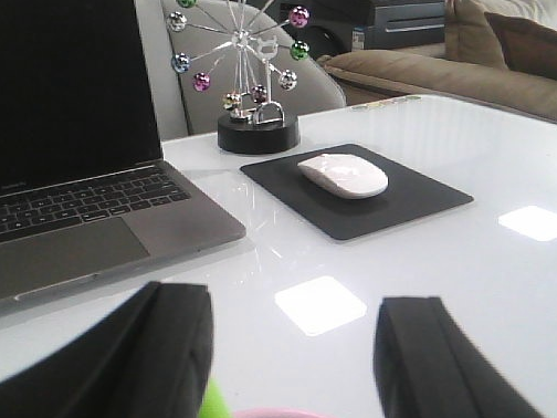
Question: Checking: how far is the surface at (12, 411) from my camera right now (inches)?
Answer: ~2.9 inches

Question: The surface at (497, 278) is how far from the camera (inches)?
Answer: ~15.7 inches

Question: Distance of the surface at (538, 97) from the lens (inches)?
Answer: ~44.8 inches

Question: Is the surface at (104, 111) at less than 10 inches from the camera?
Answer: no

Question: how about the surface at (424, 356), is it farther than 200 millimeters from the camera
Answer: no

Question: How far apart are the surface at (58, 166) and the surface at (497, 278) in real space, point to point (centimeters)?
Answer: ~42.6 centimeters

